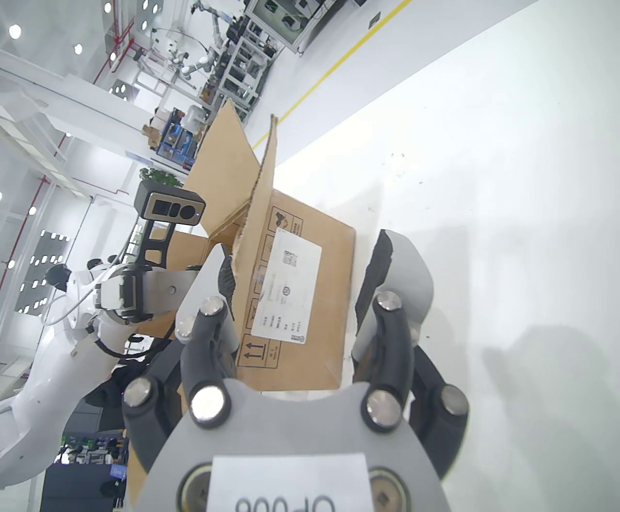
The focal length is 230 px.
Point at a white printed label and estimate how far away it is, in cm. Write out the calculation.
Pixel: (285, 301)
Edges: (277, 339), (302, 238)
Span in pixels = sqrt((302 - 277)^2 + (339 - 238)^2) = 104 px
Physical span: about 12.4 cm
Distance = focal length * physical span / span in pixels = 230 * 12.4 / 104 = 27.4 cm
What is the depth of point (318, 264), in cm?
30.6
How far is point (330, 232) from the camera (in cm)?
32.5
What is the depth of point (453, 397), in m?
0.07
